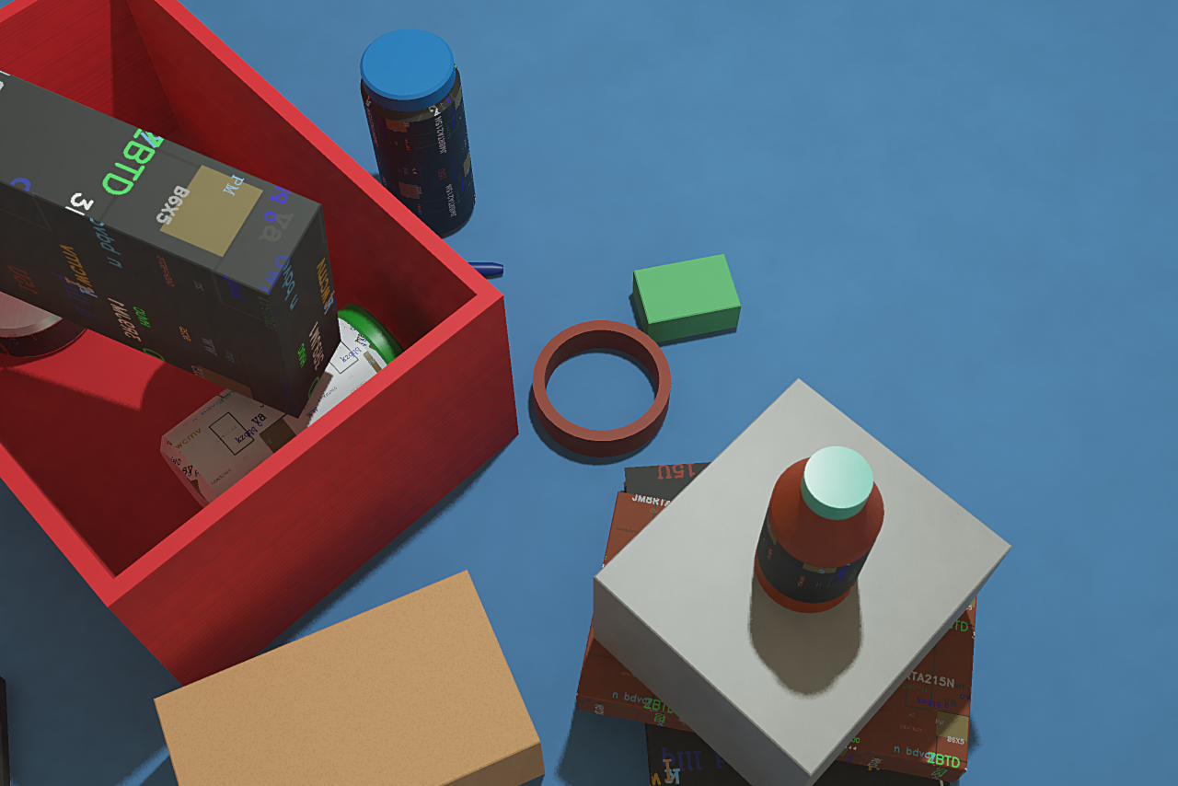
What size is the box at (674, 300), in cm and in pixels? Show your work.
Real span ≈ 6.9 cm
Opposite edges: (637, 308), (736, 289)
Apparent span = sqrt((736 - 637)^2 + (308 - 289)^2) = 101 px
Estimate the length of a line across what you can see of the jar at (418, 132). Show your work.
Real span ≈ 6.3 cm
Opposite edges: (371, 138), (466, 126)
Apparent span = sqrt((466 - 371)^2 + (138 - 126)^2) = 96 px
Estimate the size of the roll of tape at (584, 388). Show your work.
Real span ≈ 9.0 cm
Opposite edges: (533, 388), (670, 388)
Apparent span = 670 - 533 = 137 px
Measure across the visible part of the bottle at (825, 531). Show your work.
Real span ≈ 5.0 cm
Opposite edges: (767, 508), (871, 549)
Apparent span = sqrt((871 - 767)^2 + (549 - 508)^2) = 112 px
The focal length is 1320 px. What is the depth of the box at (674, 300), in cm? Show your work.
Depth = focal length * real span / apparent span = 1320 * 6.9 / 101 = 90.2 cm
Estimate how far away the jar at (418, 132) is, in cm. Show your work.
Depth = focal length * real span / apparent span = 1320 * 6.3 / 96 = 86.6 cm
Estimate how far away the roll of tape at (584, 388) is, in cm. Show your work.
Depth = focal length * real span / apparent span = 1320 * 9.0 / 137 = 86.7 cm
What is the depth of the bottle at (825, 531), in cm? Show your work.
Depth = focal length * real span / apparent span = 1320 * 5.0 / 112 = 58.9 cm
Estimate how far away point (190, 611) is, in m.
0.710
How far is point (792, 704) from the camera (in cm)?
64.0
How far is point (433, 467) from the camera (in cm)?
81.5
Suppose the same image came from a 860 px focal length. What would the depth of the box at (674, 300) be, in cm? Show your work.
Depth = focal length * real span / apparent span = 860 * 6.9 / 101 = 58.8 cm
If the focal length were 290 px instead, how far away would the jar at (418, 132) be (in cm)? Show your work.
Depth = focal length * real span / apparent span = 290 * 6.3 / 96 = 19.0 cm
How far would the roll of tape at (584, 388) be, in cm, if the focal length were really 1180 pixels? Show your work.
Depth = focal length * real span / apparent span = 1180 * 9.0 / 137 = 77.5 cm
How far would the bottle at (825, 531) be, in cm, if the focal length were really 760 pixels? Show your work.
Depth = focal length * real span / apparent span = 760 * 5.0 / 112 = 33.9 cm
